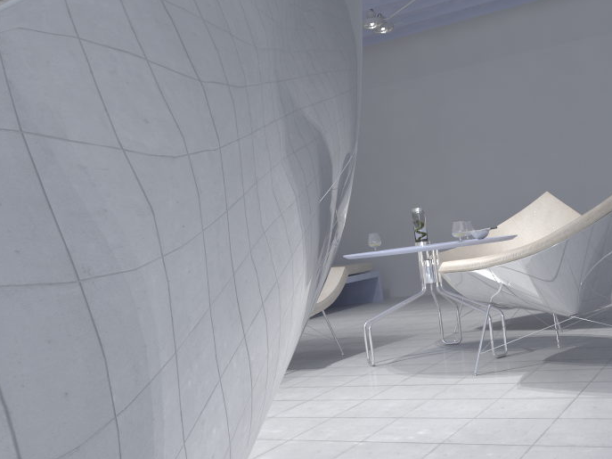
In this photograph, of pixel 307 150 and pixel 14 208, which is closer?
pixel 14 208

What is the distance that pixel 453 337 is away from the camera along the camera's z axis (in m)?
4.41

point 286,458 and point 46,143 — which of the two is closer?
point 46,143

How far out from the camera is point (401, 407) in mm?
2723

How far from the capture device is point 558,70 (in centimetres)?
724

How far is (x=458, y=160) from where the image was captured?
7.72 m

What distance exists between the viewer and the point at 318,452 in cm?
225

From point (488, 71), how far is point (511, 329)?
12.3 feet

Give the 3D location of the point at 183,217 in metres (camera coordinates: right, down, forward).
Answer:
(-0.04, 0.00, 0.27)

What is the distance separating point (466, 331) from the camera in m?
4.58

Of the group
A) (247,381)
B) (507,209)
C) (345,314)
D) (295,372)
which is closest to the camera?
(247,381)

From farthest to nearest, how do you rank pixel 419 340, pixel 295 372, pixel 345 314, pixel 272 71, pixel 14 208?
pixel 345 314 > pixel 419 340 > pixel 295 372 > pixel 272 71 > pixel 14 208

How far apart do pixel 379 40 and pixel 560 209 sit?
3.42 meters

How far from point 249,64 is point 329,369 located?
359 centimetres

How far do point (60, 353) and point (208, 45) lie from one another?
0.11 metres

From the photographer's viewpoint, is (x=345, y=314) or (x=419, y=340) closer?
(x=419, y=340)

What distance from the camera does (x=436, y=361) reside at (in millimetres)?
3642

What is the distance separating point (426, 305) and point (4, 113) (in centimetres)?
661

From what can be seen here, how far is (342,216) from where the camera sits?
1.51 feet

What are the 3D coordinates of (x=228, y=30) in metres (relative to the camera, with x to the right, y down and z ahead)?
(-0.02, -0.06, 0.25)

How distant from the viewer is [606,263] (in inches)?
116

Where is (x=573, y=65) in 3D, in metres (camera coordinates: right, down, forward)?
(2.37, -1.45, 7.18)

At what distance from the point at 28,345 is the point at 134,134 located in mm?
71
